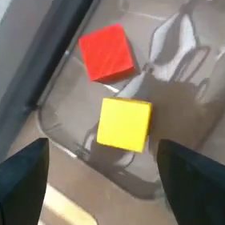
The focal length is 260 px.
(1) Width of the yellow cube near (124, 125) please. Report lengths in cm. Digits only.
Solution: 3.1
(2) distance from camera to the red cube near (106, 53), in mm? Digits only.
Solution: 161
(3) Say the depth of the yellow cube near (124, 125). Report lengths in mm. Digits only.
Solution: 162
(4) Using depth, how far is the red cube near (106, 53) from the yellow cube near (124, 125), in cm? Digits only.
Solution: 4.6
